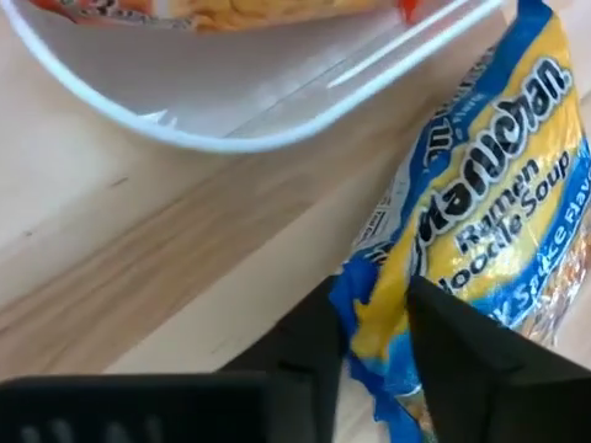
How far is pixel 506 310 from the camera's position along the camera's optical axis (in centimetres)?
12.1

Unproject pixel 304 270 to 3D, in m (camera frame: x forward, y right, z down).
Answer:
(0.150, 0.004, 0.018)

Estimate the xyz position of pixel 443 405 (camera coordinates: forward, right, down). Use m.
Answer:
(0.075, 0.029, 0.036)

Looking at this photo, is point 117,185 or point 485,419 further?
point 117,185

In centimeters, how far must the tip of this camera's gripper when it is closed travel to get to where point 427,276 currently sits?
1.5

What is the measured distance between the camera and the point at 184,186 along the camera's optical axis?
137mm

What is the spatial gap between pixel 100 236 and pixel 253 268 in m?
0.049

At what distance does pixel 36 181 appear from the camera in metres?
0.123

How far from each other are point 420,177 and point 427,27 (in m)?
0.093

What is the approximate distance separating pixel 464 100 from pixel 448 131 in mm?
15

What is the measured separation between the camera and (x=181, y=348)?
136mm

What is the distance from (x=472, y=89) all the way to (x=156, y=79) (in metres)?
0.101

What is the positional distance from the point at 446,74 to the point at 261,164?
0.095 metres

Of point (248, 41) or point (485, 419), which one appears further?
point (248, 41)

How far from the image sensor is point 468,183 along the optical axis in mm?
110

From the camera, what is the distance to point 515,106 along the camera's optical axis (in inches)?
4.67

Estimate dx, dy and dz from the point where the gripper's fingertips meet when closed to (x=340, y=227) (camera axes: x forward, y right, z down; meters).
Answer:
(0.048, -0.004, -0.018)

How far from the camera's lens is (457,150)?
11.2 cm

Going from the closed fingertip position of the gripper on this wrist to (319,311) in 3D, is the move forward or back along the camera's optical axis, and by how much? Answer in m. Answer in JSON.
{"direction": "back", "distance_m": 0.027}

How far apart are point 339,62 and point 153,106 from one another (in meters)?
0.069

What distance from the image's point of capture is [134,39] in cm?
13.0

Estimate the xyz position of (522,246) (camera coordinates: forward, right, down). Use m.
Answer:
(0.122, 0.074, 0.008)

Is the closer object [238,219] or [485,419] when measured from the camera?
[485,419]

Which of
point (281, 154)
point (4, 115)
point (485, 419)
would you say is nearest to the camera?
point (485, 419)

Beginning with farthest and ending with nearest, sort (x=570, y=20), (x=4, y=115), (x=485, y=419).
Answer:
(x=570, y=20) > (x=4, y=115) > (x=485, y=419)

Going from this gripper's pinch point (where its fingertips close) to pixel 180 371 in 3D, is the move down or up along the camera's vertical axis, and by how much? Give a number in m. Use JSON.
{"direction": "down", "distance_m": 0.029}

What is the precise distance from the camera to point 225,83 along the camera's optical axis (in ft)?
0.451
